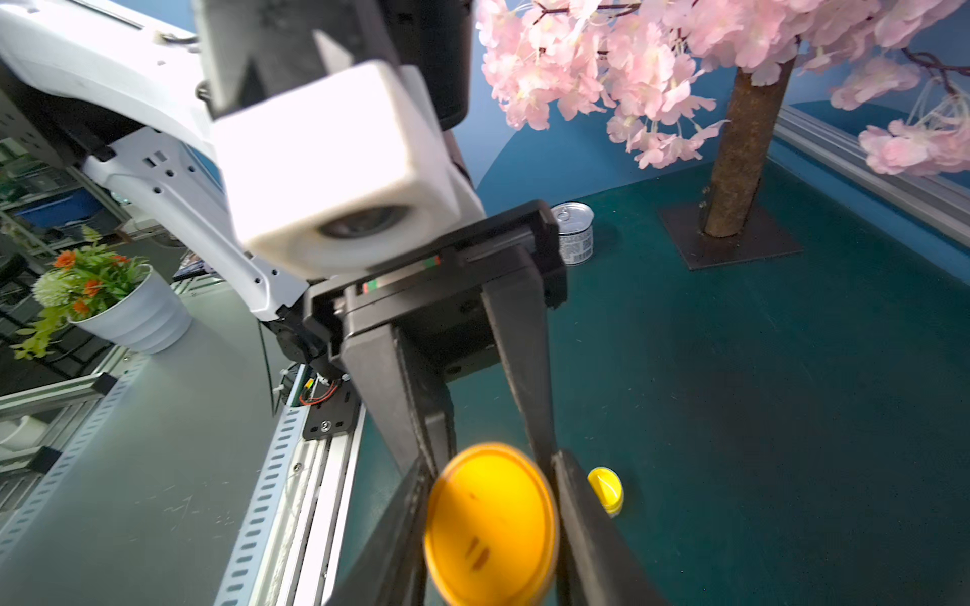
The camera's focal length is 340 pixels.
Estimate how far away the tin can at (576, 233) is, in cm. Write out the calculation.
Actual span ≈ 9.8 cm
Edges: (570, 201), (583, 261)
Apparent span = √((583 − 570)² + (261 − 201)²) = 61 px
Distance = focal length × actual span ÷ apparent span = 340 × 9.8 ÷ 61 = 54.6 cm
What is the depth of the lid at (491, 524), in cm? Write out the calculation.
Actual span ≈ 2.7 cm
Edges: (427, 524), (558, 524)
Apparent span = 558 − 427 = 131 px
Distance = focal length × actual span ÷ apparent span = 340 × 2.7 ÷ 131 = 7.0 cm
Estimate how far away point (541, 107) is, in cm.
32.6
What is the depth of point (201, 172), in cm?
33.3
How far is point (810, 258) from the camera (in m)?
0.455
